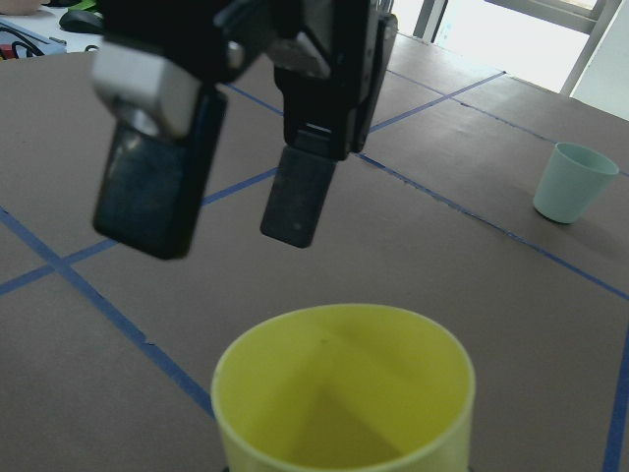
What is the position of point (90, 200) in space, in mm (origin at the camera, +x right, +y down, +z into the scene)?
(-209, -35, 427)

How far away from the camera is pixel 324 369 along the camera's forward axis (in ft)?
0.55

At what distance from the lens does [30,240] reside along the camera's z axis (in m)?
0.37

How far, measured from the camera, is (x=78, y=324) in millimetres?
318

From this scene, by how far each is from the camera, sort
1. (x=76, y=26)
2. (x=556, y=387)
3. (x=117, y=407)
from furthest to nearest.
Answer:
(x=76, y=26) → (x=556, y=387) → (x=117, y=407)

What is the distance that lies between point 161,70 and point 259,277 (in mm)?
321

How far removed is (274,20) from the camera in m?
0.10

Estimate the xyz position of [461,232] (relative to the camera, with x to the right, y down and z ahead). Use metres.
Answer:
(0.168, -0.006, 0.524)

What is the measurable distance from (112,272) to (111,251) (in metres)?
0.03

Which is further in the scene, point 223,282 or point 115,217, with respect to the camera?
point 223,282

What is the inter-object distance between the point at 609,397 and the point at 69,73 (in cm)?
72.5

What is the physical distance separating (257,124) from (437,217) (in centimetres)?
27.5

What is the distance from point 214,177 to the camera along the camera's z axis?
1.645 ft

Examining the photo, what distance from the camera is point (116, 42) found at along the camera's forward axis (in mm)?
82

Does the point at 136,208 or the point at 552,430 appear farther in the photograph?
the point at 552,430

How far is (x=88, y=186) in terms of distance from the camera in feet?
1.45

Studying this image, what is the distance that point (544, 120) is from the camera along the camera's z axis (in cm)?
92.5

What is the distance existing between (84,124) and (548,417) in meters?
0.55

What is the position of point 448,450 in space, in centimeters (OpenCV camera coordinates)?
(3.3, 5.3, 11.3)

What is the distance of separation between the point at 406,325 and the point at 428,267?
0.31m

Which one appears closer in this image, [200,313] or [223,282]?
[200,313]

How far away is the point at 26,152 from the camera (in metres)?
0.46

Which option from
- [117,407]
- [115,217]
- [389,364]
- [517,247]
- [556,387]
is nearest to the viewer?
[115,217]
